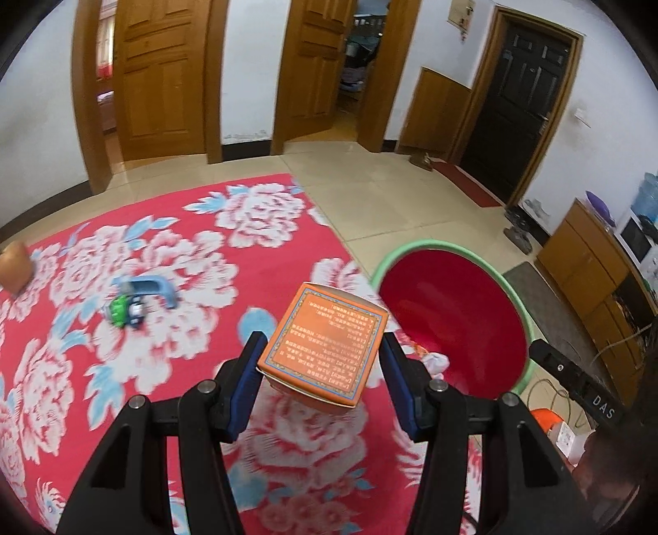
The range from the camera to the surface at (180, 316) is 0.19 m.
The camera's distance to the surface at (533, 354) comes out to 0.15 m.
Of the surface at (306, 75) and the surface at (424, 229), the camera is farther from the surface at (306, 75).
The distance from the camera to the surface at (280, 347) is 0.10 m.
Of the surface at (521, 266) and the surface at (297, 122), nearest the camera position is the surface at (521, 266).
